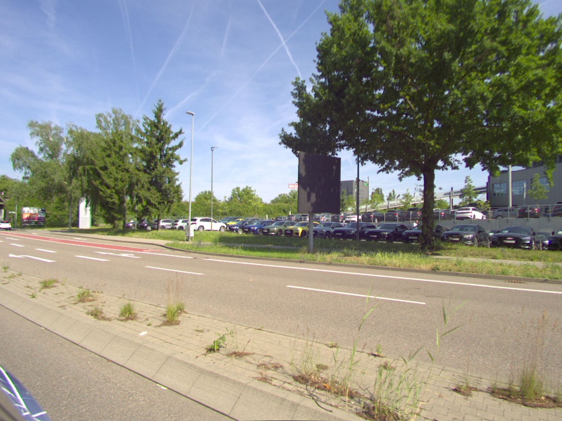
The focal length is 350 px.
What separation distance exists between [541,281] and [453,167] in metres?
9.05

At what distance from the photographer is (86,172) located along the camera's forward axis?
4302cm

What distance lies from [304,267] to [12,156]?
6516 centimetres

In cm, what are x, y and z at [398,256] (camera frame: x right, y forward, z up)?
(487, 1446, -187)

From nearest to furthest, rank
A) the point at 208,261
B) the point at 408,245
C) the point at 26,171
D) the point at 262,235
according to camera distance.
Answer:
the point at 208,261
the point at 408,245
the point at 262,235
the point at 26,171

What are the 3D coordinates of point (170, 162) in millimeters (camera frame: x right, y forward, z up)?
(-11266, 36035, 4739)

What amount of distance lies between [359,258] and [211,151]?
78.3 ft

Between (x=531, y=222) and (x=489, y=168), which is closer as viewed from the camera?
(x=489, y=168)

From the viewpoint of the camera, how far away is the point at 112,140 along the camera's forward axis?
4053 cm

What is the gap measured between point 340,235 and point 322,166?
9848 millimetres

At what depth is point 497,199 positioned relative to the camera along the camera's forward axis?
78619 millimetres

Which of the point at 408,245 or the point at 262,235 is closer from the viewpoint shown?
the point at 408,245

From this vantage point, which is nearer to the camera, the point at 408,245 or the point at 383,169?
the point at 383,169

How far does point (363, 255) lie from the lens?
51.4 ft

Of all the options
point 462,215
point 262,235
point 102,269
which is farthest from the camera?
point 462,215

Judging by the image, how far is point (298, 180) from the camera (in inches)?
613

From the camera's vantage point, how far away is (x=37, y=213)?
69658mm

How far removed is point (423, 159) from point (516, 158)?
5.28m

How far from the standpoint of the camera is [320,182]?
53.4ft

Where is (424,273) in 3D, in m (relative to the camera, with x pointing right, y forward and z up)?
(4.74, 11.43, -2.02)

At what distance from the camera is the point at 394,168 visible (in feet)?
67.2

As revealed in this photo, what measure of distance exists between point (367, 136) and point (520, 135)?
6980mm

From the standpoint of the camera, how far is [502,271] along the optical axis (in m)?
10.7
